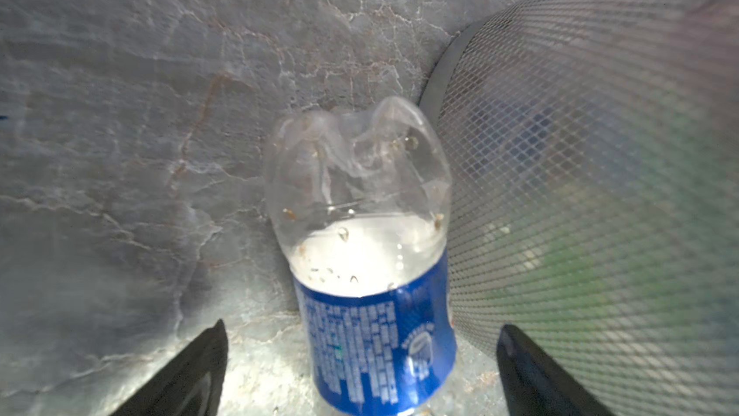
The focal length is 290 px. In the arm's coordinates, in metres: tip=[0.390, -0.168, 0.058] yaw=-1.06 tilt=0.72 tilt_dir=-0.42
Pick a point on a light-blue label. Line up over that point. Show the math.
Light-blue label: pixel (382, 341)
Going straight down, the gripper lands at: (352, 348)
Gap right in the picture: about 0.003 m
Gap up in the picture: about 0.006 m
Picture right, in the arm's axes = (cos(yaw), sin(yaw)) = (cos(-1.06), sin(-1.06)) = (0.489, -0.872)
Picture up, in the arm's axes = (-sin(yaw), cos(yaw)) = (0.872, 0.489)
Move = gap right * picture right + gap up * picture up = 0.003 * (0.489, -0.872) + 0.006 * (0.872, 0.489) = (0.007, 0.000) m
Target = tip + move = (0.390, -0.168) + (0.007, 0.000) = (0.397, -0.168) m
Length of the move = sqrt(0.007^2 + 0.000^2) = 0.007 m
Lined up before moving (within 0.02 m)? 0.007 < 0.02, so yes
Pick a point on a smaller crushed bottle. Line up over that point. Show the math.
Smaller crushed bottle: pixel (362, 292)
Going straight down, the gripper lands at: (352, 348)
Gap right in the picture: about -0.002 m
Gap up in the picture: about 0.021 m
Picture right, in the arm's axes = (cos(yaw), sin(yaw)) = (cos(-1.06), sin(-1.06)) = (0.489, -0.872)
Picture up, in the arm's axes = (-sin(yaw), cos(yaw)) = (0.872, 0.489)
Move = gap right * picture right + gap up * picture up = -0.002 * (0.489, -0.872) + 0.021 * (0.872, 0.489) = (0.017, 0.012) m
Target = tip + move = (0.390, -0.168) + (0.017, 0.012) = (0.407, -0.156) m
Length of the move = sqrt(0.017^2 + 0.012^2) = 0.021 m
Lined up before moving (within 0.02 m)? 0.021 >= 0.02, so no
